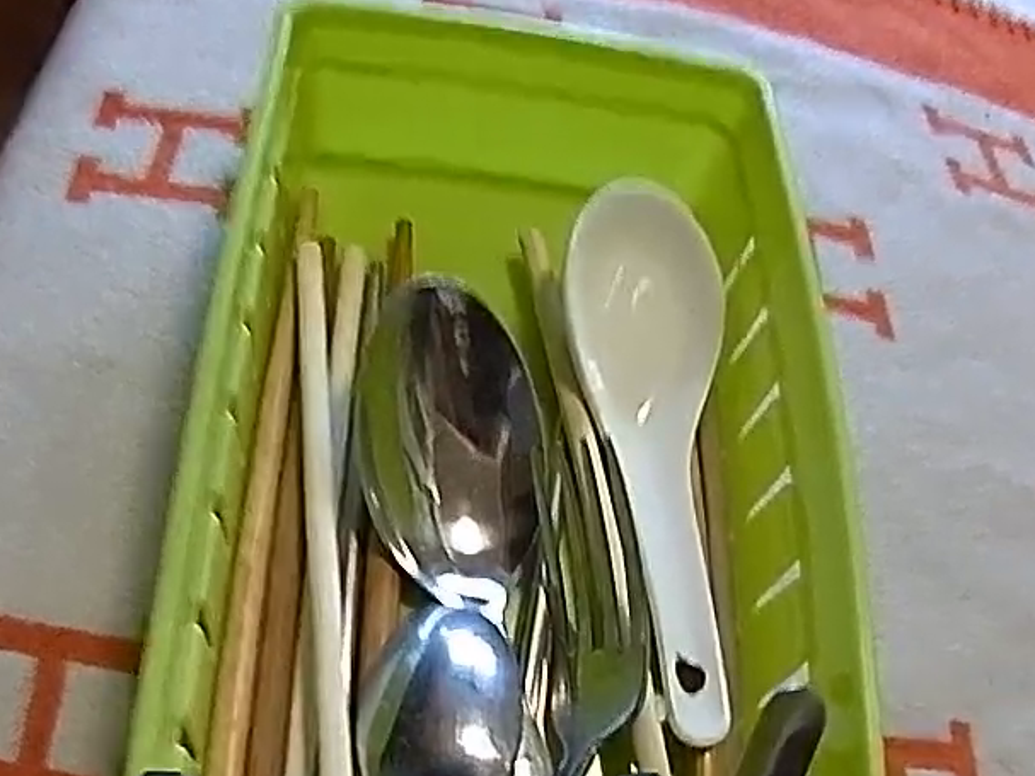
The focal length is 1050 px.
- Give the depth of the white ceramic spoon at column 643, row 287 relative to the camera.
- 22.2 centimetres
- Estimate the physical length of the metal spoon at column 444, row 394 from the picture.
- 6.5 centimetres
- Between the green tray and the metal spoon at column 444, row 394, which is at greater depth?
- the green tray
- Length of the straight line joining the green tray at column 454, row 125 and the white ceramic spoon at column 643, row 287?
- 6.8 centimetres
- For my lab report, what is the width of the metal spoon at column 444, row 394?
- 3.5 centimetres
